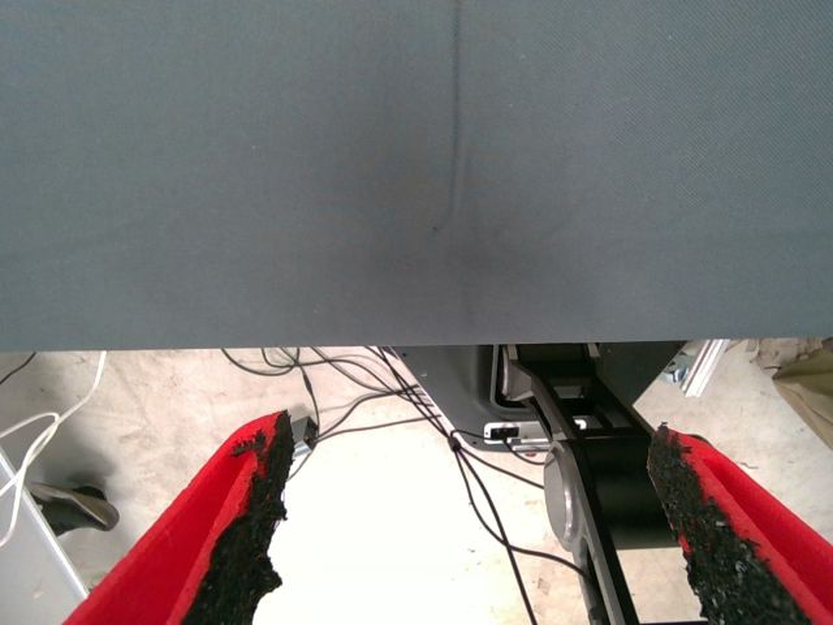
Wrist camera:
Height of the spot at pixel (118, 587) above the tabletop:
18.3 centimeters
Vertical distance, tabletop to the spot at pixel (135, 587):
18.3 centimeters
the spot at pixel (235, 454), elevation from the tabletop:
16.1 centimeters
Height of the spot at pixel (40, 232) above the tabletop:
0.0 centimeters
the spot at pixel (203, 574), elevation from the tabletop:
18.2 centimeters
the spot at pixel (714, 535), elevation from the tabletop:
17.3 centimeters
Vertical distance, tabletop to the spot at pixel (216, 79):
0.0 centimeters
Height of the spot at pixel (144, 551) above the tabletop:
18.0 centimeters
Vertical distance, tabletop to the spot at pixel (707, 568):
17.4 centimeters
